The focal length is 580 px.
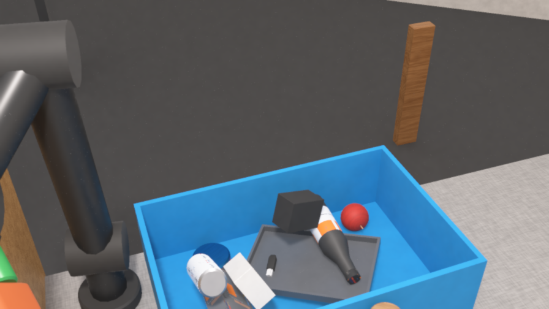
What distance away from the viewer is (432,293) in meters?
1.088

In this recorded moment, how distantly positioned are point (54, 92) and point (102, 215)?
29.3 cm

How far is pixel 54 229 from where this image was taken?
2.276 meters

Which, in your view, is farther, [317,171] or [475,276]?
[317,171]

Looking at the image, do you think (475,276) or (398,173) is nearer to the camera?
(475,276)

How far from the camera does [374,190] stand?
145.7 centimetres

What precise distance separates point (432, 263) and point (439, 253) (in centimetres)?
4.6

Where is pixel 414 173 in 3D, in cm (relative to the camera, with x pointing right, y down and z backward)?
(61.6, 8.2, -254.3)

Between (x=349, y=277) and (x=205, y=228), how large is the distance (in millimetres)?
354

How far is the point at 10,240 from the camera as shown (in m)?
1.019

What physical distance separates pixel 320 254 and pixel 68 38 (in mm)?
718

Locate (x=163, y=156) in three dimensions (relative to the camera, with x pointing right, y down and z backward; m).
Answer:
(-0.508, 0.010, -2.656)

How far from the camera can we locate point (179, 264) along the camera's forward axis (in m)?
1.313

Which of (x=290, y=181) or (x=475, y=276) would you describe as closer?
(x=475, y=276)

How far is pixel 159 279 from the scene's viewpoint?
1059mm

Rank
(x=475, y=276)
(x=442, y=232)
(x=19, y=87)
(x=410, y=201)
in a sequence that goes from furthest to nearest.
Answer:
(x=410, y=201) > (x=442, y=232) > (x=475, y=276) > (x=19, y=87)

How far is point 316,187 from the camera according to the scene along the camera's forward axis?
1.378 m

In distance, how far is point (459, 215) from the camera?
144.0 centimetres

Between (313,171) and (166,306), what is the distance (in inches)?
19.27

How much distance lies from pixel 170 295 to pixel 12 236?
13.94 inches

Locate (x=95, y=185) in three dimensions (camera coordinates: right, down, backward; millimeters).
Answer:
(-312, 54, -1010)

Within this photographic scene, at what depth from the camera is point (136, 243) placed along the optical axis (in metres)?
2.210

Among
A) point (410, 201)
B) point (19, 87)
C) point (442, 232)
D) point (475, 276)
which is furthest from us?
point (410, 201)
